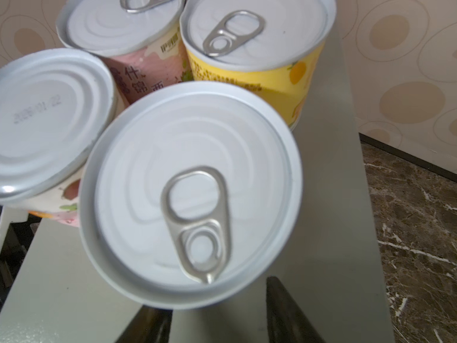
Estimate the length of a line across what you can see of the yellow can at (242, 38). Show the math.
Actual size: about 7.4 cm
Endpoints: (181, 16), (316, 65)
Size in pixels = sqrt((316 - 181)^2 + (65 - 16)^2) = 144 px
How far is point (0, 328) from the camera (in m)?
0.112
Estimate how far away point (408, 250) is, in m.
0.411
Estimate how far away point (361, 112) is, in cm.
51.0
